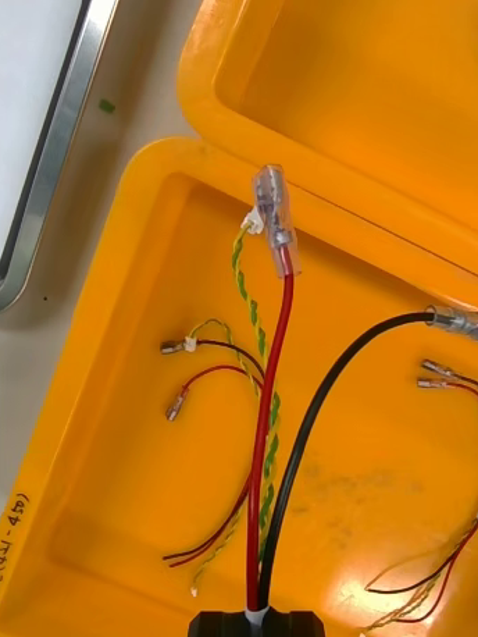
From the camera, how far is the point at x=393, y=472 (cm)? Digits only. 32.9
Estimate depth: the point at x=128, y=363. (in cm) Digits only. 32.5
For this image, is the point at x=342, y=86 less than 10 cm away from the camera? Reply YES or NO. NO.
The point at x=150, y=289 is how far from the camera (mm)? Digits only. 313
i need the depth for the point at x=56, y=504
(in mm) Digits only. 333
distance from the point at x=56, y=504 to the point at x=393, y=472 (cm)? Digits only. 20.9
